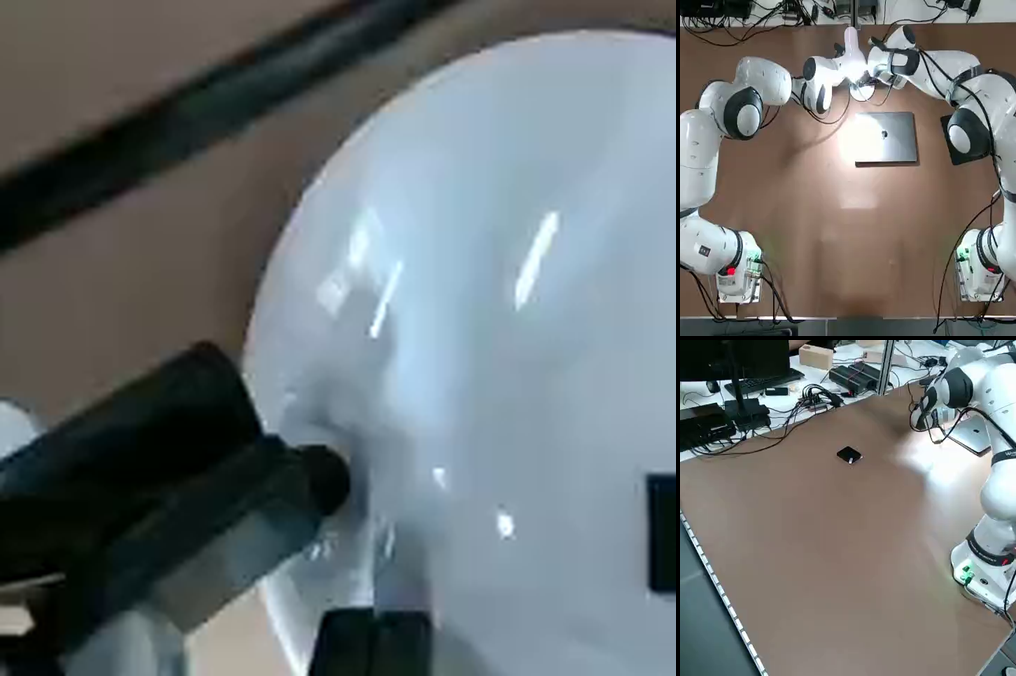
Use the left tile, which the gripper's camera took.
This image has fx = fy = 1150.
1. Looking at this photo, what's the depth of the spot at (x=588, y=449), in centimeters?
Roughly 17.3 cm
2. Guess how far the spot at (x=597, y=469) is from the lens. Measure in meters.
Roughly 0.173 m
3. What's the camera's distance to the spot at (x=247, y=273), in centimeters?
Roughly 23.4 cm
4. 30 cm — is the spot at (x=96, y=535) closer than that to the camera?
Yes
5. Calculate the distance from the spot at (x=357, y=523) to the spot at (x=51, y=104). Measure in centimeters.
Roughly 13.0 cm
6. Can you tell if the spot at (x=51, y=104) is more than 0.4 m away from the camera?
No
